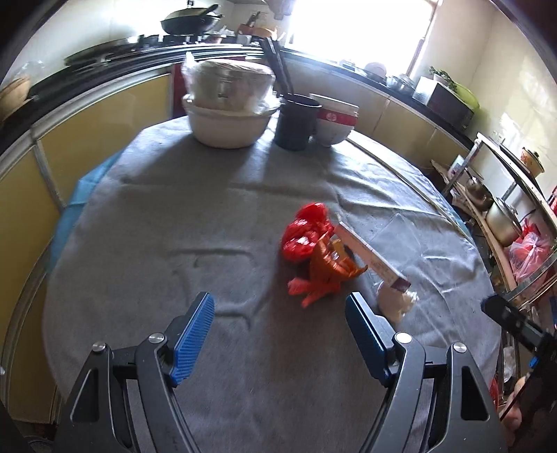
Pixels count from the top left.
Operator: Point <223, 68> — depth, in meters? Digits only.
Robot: 0.252
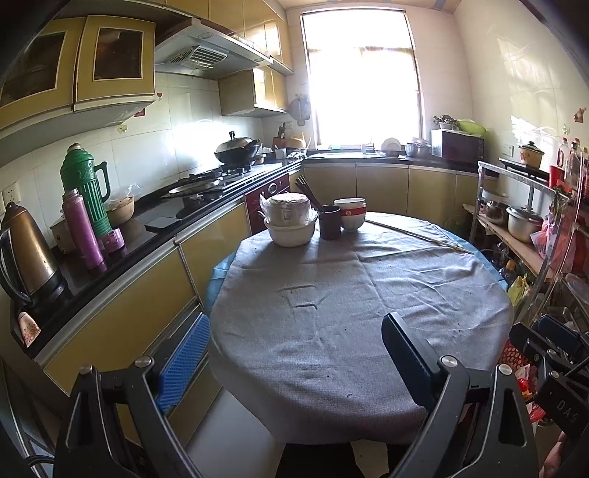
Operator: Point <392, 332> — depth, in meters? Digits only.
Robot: 0.094
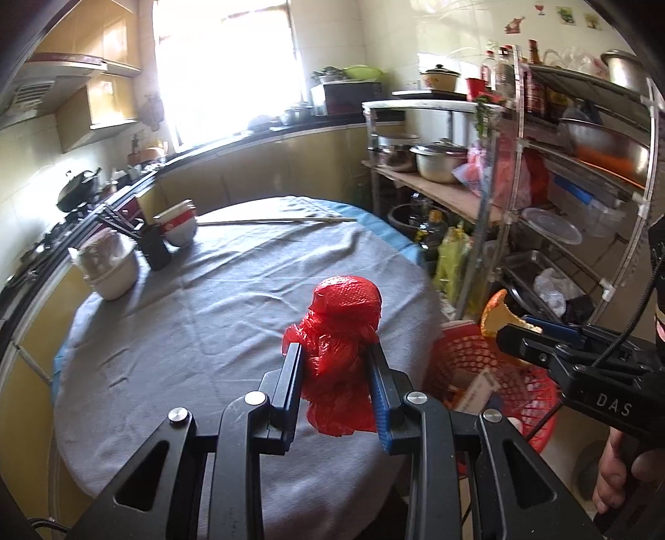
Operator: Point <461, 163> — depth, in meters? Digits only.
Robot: 0.713
